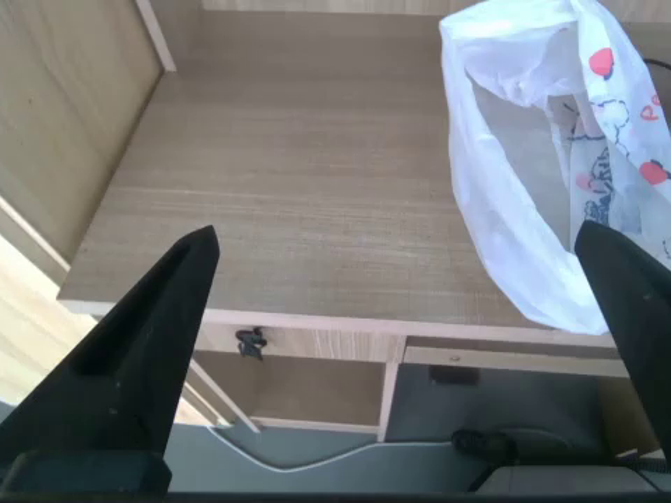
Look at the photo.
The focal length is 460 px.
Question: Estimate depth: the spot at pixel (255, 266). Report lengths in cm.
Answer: About 43.0 cm.

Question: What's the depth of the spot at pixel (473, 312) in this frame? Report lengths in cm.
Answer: About 39.4 cm.

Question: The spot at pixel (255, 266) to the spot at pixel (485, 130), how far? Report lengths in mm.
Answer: About 232 mm.

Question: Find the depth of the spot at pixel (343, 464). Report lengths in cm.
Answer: About 99.0 cm.

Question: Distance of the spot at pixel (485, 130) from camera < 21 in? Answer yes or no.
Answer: Yes.

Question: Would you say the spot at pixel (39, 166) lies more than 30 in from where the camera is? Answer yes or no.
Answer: No.

